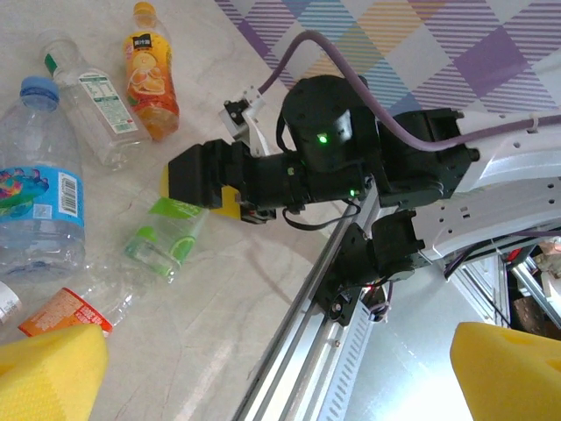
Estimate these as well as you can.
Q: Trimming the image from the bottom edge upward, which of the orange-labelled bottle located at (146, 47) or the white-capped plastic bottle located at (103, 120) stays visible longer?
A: the orange-labelled bottle
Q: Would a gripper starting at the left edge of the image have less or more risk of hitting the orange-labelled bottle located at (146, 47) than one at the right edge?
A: more
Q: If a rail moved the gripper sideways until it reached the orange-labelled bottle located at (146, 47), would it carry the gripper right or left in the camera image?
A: left
